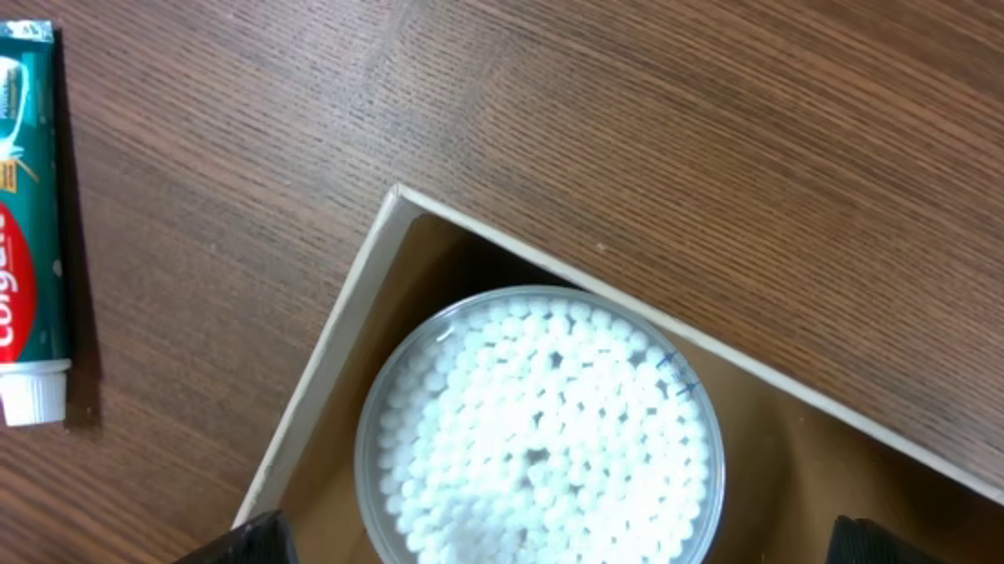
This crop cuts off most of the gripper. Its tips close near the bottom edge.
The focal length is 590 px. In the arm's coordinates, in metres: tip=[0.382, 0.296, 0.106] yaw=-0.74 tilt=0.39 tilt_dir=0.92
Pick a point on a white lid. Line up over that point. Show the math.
White lid: pixel (30, 390)
Going straight down, the gripper lands at: (582, 480)
Error right in the picture ≈ -0.197 m
Error up in the picture ≈ 0.006 m
Picture right, in the arm's axes = (cos(yaw), sin(yaw)) = (cos(-0.74), sin(-0.74)) = (0.738, -0.674)
Picture up, in the arm's axes = (-sin(yaw), cos(yaw)) = (0.674, 0.738)
Move = error right × picture right + error up × picture up = -0.197 × (0.738, -0.674) + 0.006 × (0.674, 0.738) = (-0.141, 0.137) m
Target = tip + move = (0.382, 0.296) + (-0.141, 0.137) = (0.241, 0.433) m
Length of the move = √((-0.141)² + 0.137²) = 0.197 m
Already lined up (within 0.02 m)? 0.197 ≥ 0.02, so no
